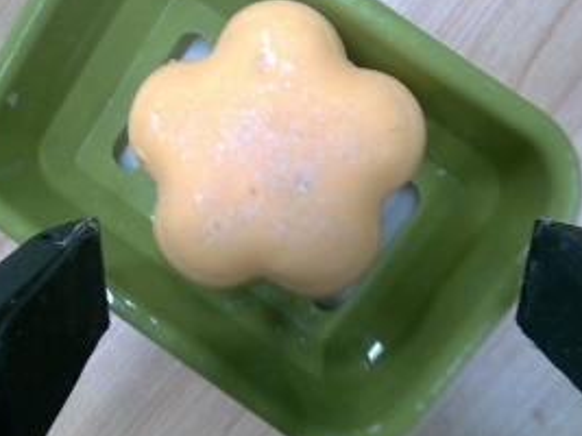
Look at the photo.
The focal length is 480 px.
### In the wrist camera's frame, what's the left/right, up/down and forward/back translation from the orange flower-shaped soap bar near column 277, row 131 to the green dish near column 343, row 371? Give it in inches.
Right: 0.7 inches; down: 2.2 inches; forward: 1.3 inches.

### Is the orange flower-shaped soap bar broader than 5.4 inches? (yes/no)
No.

